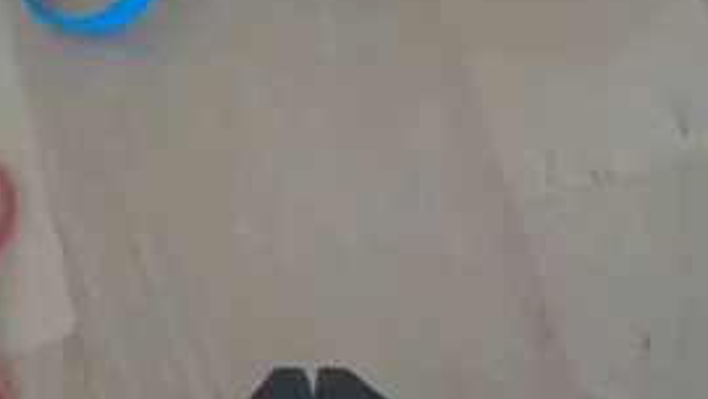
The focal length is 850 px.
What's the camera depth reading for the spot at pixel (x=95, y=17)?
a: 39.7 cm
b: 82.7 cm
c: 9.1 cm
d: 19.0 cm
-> d
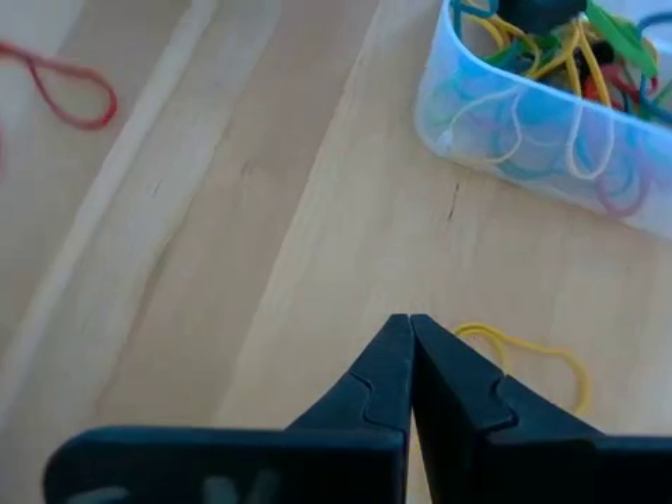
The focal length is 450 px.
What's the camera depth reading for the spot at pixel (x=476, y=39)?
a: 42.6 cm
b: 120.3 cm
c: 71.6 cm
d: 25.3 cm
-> d
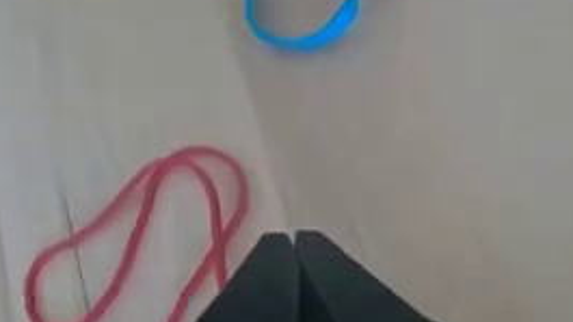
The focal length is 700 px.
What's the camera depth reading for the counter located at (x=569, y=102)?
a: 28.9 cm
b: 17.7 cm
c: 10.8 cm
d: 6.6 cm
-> b
